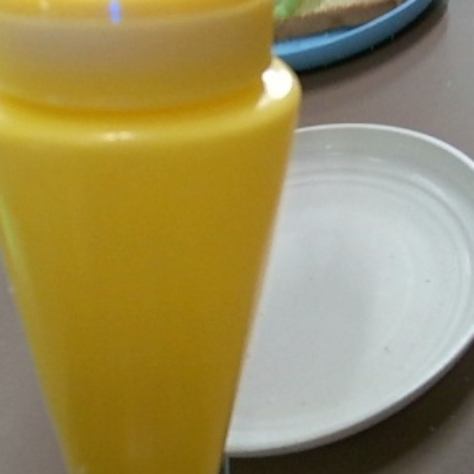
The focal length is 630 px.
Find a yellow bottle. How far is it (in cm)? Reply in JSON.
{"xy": [127, 109], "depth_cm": 6.5}
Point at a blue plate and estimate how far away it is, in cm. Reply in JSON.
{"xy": [307, 52], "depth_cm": 42.4}
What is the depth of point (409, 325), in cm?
25.0
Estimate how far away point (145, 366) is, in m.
0.080
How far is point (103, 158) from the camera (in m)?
0.064
